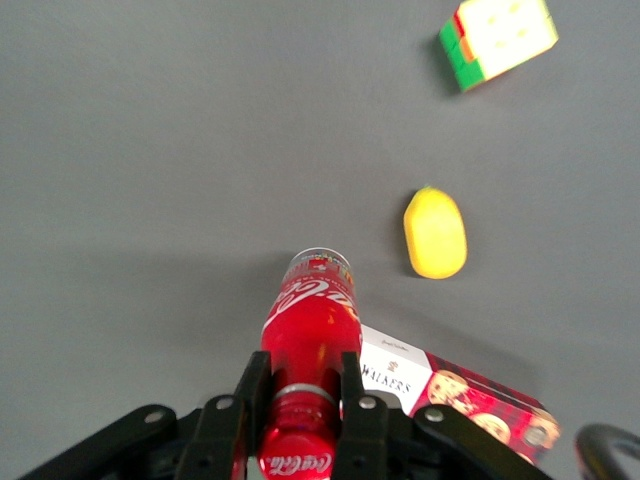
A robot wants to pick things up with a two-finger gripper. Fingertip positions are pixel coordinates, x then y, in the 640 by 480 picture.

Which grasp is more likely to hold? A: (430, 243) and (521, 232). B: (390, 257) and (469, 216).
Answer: B

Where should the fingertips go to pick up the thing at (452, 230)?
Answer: [[393, 239], [465, 224]]

